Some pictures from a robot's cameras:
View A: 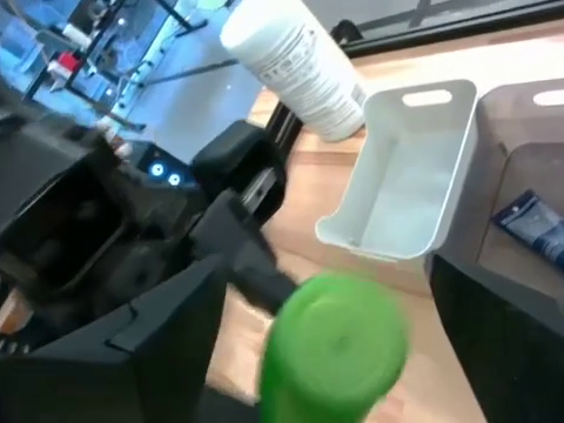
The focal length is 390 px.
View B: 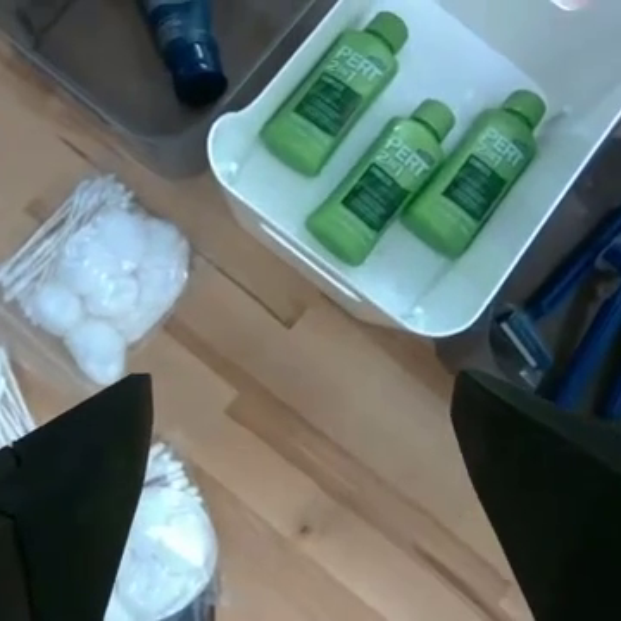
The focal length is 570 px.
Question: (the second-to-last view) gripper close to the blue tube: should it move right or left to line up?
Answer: right

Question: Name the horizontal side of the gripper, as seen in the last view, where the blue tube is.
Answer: left

